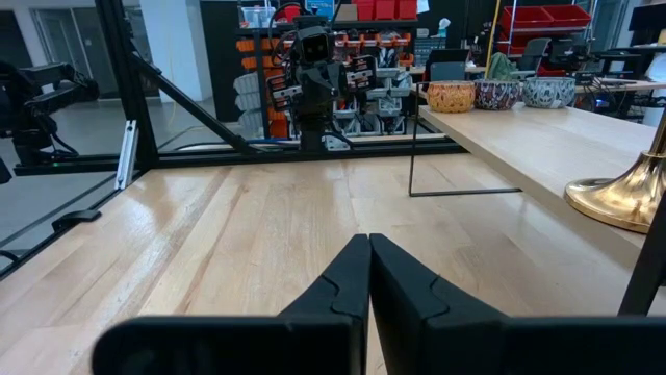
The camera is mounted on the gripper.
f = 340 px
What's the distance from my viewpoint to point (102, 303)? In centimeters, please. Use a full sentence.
Point (102, 303) lies at roughly 34.1 cm from the camera.
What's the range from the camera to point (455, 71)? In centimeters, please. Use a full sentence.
From the viewpoint of this photo, point (455, 71) is 221.7 cm away.
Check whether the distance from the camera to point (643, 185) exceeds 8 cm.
Yes.
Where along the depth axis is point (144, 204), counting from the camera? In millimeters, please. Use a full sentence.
In camera coordinates, point (144, 204) has a depth of 563 mm.
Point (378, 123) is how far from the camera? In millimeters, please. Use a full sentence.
The camera is separated from point (378, 123) by 2390 mm.
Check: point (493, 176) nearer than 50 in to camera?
Yes.
